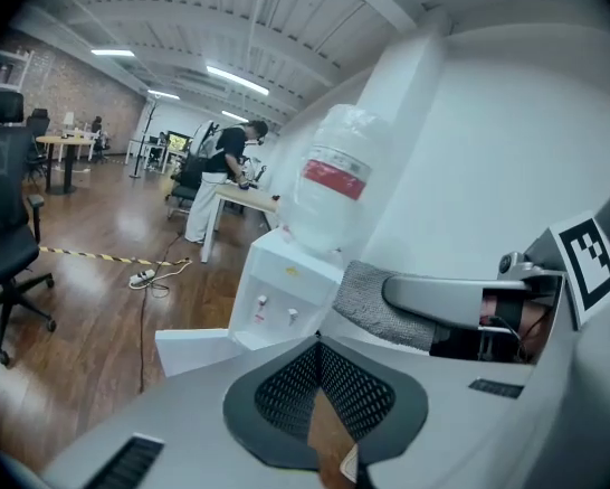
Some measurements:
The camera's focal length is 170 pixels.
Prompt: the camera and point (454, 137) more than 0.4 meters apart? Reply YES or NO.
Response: YES

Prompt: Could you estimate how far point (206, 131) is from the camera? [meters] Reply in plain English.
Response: Looking through the camera, point (206, 131) is about 1.31 meters away.

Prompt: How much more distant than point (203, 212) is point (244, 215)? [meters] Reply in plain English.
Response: The range offset of point (244, 215) beyond point (203, 212) is 1.87 meters.

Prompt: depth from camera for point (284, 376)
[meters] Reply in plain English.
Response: Relative to the camera, point (284, 376) sits at a depth of 0.07 meters.

